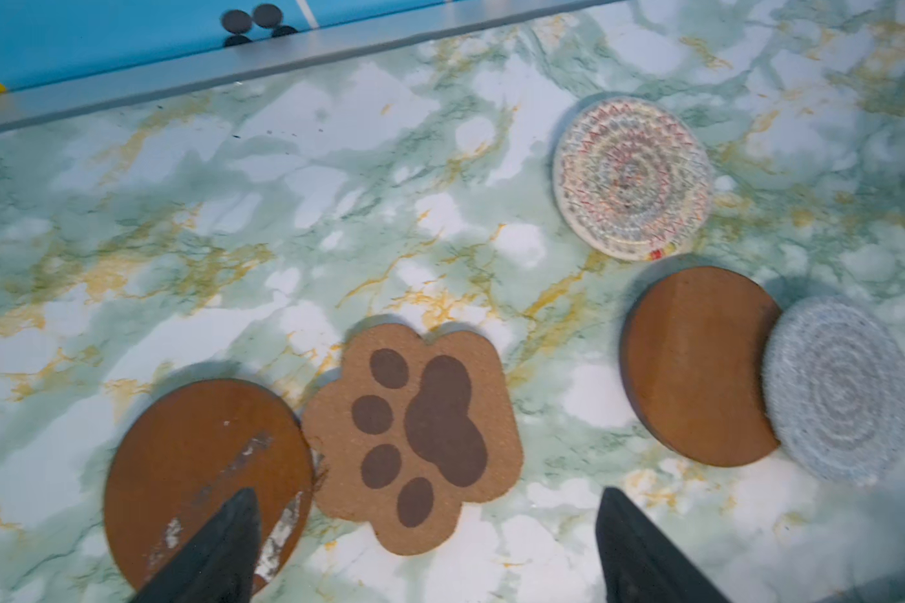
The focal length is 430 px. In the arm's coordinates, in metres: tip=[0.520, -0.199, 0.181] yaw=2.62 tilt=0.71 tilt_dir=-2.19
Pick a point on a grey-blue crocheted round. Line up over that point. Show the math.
Grey-blue crocheted round: at (840, 384)
Going straight down, the gripper lands at: (397, 429)
Error right in the image ≈ 0.265 m
Error up in the image ≈ 0.021 m
Image right, in the arm's axes = (cos(yaw), sin(yaw)) = (cos(2.62), sin(2.62)) = (-0.867, 0.498)
Image up, in the arm's axes = (-sin(yaw), cos(yaw)) = (-0.498, -0.867)
Move = error right × image right + error up × image up = 0.265 × (-0.867, 0.498) + 0.021 × (-0.498, -0.867) = (-0.240, 0.114) m
New position = tip + move = (0.520, -0.199) + (-0.240, 0.114) = (0.280, -0.085) m
Distance to move = √((-0.240)² + 0.114²) = 0.266 m
Lined up before the move (within 0.02 m)? 0.266 ≥ 0.02, so no
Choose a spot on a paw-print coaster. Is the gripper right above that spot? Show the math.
Paw-print coaster: at (413, 433)
Going straight down, the gripper lands at: (397, 429)
Error right in the image ≈ 0.009 m
Error up in the image ≈ -0.002 m
Image right, in the arm's axes = (cos(yaw), sin(yaw)) = (cos(2.62), sin(2.62)) = (-0.867, 0.498)
Image up, in the arm's axes = (-sin(yaw), cos(yaw)) = (-0.498, -0.867)
Move = error right × image right + error up × image up = 0.009 × (-0.867, 0.498) + (-0.002) × (-0.498, -0.867) = (-0.007, 0.006) m
New position = tip + move = (0.520, -0.199) + (-0.007, 0.006) = (0.513, -0.193) m
Distance to move = √((-0.007)² + 0.006²) = 0.009 m
Lined up (within 0.02 m)? 0.009 < 0.02, so yes
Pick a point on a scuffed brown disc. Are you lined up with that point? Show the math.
Scuffed brown disc: at (702, 320)
Going straight down, the gripper lands at: (397, 429)
Error right in the image ≈ 0.186 m
Error up in the image ≈ 0.058 m
Image right, in the arm's axes = (cos(yaw), sin(yaw)) = (cos(2.62), sin(2.62)) = (-0.867, 0.498)
Image up, in the arm's axes = (-sin(yaw), cos(yaw)) = (-0.498, -0.867)
Move = error right × image right + error up × image up = 0.186 × (-0.867, 0.498) + 0.058 × (-0.498, -0.867) = (-0.190, 0.042) m
New position = tip + move = (0.520, -0.199) + (-0.190, 0.042) = (0.330, -0.157) m
Distance to move = √((-0.190)² + 0.042²) = 0.195 m
Lined up (within 0.02 m)? 0.195 ≥ 0.02, so no
